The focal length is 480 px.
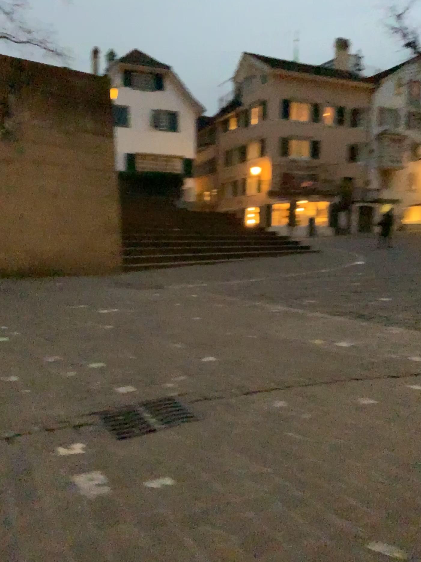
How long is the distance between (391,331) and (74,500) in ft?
11.5

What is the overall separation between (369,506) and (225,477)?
0.52 m

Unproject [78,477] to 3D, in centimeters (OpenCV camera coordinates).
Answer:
(-50, 74, 182)

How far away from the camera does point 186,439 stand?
7.27 ft

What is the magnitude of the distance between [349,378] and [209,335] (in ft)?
4.76

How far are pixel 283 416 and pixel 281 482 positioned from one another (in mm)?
704

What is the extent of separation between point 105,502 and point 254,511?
50 centimetres

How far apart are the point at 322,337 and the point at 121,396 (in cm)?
201

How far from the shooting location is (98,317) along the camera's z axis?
4.73m

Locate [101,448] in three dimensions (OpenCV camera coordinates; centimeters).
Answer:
(-48, 74, 213)

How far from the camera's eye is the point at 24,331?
417cm

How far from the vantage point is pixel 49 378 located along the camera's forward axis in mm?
3080

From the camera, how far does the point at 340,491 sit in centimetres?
167

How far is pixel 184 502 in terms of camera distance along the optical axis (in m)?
1.62

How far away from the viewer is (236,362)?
3.48 metres

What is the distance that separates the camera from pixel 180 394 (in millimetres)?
2863

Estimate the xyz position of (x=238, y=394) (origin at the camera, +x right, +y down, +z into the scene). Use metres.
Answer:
(0.17, 0.66, 2.83)

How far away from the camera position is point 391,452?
1.97m
